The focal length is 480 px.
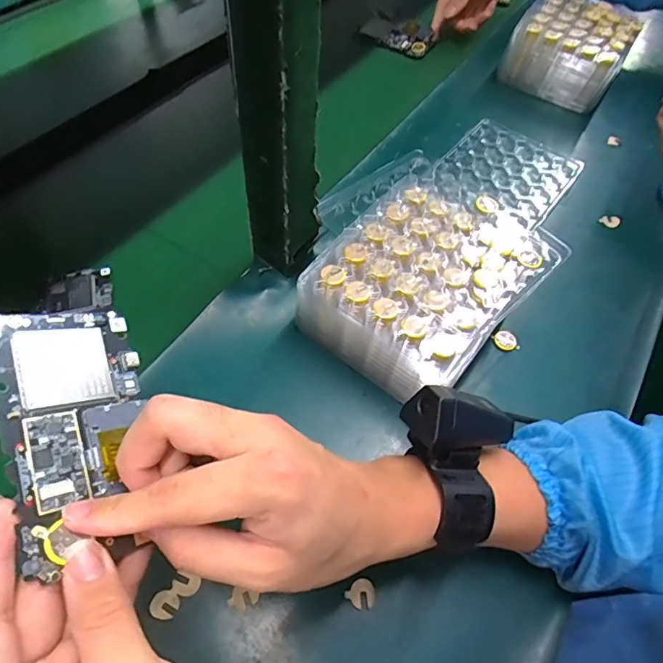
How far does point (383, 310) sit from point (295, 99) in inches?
6.19

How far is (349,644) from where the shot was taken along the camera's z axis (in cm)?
30.2

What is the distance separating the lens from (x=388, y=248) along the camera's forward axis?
388 millimetres

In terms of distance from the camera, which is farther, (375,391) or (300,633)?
(375,391)

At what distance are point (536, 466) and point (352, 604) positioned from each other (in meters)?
0.15

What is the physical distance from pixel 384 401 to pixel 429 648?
172mm

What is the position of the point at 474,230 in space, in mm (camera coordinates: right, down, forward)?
(121, -86, 403)

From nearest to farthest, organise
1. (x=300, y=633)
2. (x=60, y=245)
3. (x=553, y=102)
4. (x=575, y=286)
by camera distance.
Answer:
(x=300, y=633)
(x=575, y=286)
(x=553, y=102)
(x=60, y=245)

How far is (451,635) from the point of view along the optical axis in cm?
30.8

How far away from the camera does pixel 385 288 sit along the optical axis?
1.217 feet

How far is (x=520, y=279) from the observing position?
0.38 meters

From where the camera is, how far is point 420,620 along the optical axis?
311 millimetres

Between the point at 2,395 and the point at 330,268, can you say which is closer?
the point at 2,395

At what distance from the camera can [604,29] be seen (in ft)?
2.05

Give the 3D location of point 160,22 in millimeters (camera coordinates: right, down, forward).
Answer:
(-318, -576, 886)

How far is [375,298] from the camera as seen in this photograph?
1.195ft

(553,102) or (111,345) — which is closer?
(111,345)

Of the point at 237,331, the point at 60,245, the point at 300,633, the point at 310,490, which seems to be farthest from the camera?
the point at 60,245

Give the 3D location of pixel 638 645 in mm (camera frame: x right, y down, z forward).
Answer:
(275, 281, 425)

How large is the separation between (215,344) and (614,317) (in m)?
0.38

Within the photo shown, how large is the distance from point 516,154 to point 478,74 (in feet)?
0.56

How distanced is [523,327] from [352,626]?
284 millimetres

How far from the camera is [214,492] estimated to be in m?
0.20
